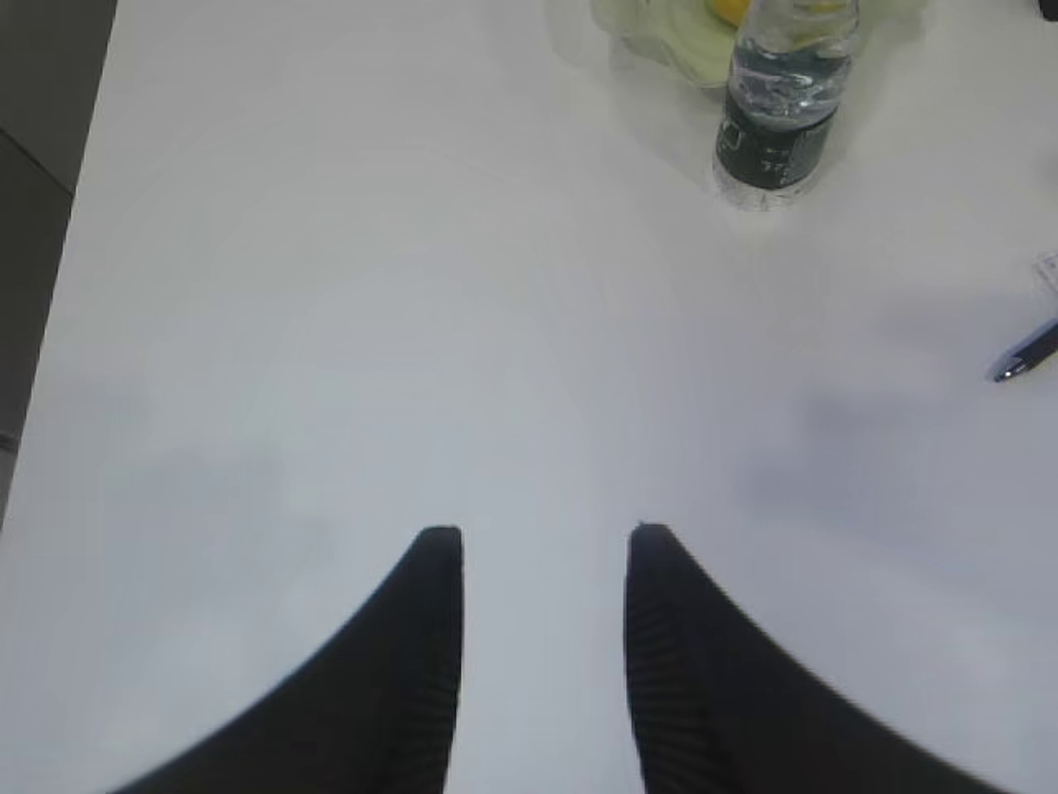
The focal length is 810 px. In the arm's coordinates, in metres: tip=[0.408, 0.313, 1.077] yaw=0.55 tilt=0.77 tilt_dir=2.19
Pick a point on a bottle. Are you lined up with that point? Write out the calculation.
Bottle: pixel (791, 58)
Where the gripper would land if it went straight down: (576, 675)
Offset right in the image: about 0.107 m
Offset up in the image: about 0.274 m
Image right, in the arm's axes = (cos(yaw), sin(yaw)) = (cos(0.55), sin(0.55)) = (0.853, 0.523)
Image up, in the arm's axes = (-sin(yaw), cos(yaw)) = (-0.523, 0.853)
Move = offset right * image right + offset up * image up = 0.107 * (0.853, 0.523) + 0.274 * (-0.523, 0.853) = (-0.052, 0.290) m
Target = tip + move = (0.408, 0.313) + (-0.052, 0.290) = (0.356, 0.603) m
Length of the move = sqrt((-0.052)^2 + 0.290^2) = 0.295 m
Lined up (within 0.02 m)? 0.295 >= 0.02, so no
